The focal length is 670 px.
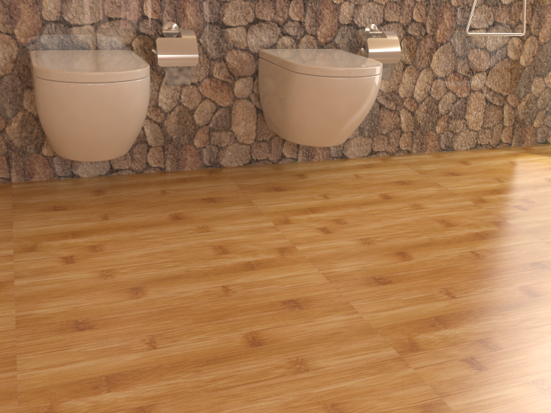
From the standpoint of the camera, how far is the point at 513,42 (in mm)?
3172

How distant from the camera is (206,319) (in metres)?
1.69

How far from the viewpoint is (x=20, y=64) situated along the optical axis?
244 cm

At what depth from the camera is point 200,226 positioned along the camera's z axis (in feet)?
7.42

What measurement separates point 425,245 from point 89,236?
1.09 metres

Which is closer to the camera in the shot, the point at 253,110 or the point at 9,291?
the point at 9,291

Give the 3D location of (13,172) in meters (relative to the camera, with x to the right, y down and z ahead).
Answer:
(-1.00, -0.13, 2.56)

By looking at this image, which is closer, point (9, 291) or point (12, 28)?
point (9, 291)

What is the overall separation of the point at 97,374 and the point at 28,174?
135 cm

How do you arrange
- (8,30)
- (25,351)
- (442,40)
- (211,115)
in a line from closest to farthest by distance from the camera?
1. (25,351)
2. (8,30)
3. (211,115)
4. (442,40)

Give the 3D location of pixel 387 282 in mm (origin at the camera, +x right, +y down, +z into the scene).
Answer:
(323, 220, 1919)

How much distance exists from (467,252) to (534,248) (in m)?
0.24

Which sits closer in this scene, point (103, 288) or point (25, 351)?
point (25, 351)

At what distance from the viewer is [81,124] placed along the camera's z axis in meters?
2.14

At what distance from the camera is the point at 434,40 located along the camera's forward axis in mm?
3014

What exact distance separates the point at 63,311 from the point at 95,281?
172mm

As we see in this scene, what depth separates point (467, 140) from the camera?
10.7 ft

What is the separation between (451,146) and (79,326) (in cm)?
218

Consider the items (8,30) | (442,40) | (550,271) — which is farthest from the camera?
(442,40)

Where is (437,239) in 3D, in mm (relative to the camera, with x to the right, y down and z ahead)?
(547, 110, 2236)

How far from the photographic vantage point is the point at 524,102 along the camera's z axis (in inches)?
131

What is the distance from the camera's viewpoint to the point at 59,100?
2086mm

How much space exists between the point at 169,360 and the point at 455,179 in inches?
69.3
